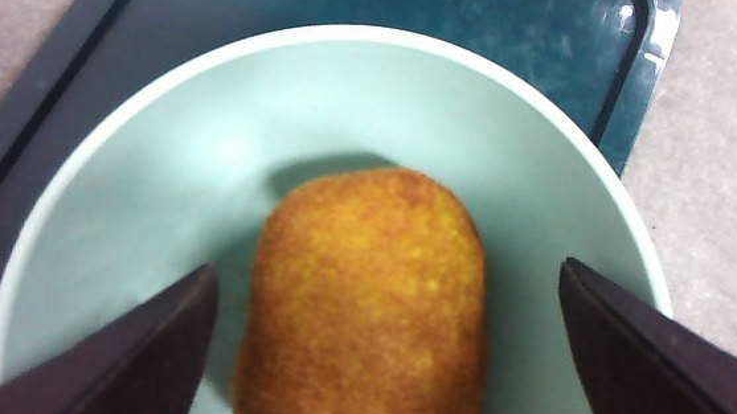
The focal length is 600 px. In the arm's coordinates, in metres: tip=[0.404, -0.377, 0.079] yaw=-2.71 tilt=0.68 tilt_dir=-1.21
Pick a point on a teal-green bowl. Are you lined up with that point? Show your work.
Teal-green bowl: at (171, 187)
Spot straight below the gripper: (395, 278)
Gap right in the picture ≈ -0.052 m
Gap up in the picture ≈ 0.022 m
Picture right, in the arm's axes = (cos(yaw), sin(yaw)) = (cos(-2.71), sin(-2.71)) = (-0.908, -0.418)
Picture up, in the arm's axes = (-sin(yaw), cos(yaw)) = (0.418, -0.908)
Move = gap right × picture right + gap up × picture up = -0.052 × (-0.908, -0.418) + 0.022 × (0.418, -0.908) = (0.056, 0.002) m
Goal = tip + move = (0.404, -0.377) + (0.056, 0.002) = (0.460, -0.375) m
Length of the move = √(0.056² + 0.002²) = 0.056 m
Lined up (within 0.02 m)? 0.056 ≥ 0.02, so no
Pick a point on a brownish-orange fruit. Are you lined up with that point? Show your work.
Brownish-orange fruit: at (361, 352)
Spot straight below the gripper: (395, 278)
Gap right in the picture ≈ -0.008 m
Gap up in the picture ≈ -0.014 m
Picture right, in the arm's axes = (cos(yaw), sin(yaw)) = (cos(-2.71), sin(-2.71)) = (-0.908, -0.418)
Picture up, in the arm's axes = (-sin(yaw), cos(yaw)) = (0.418, -0.908)
Move = gap right × picture right + gap up × picture up = -0.008 × (-0.908, -0.418) + (-0.014) × (0.418, -0.908) = (0.001, 0.016) m
Goal = tip + move = (0.404, -0.377) + (0.001, 0.016) = (0.405, -0.361) m
Length of the move = √(0.001² + 0.016²) = 0.016 m
Lined up (within 0.02 m)? 0.016 < 0.02, so yes
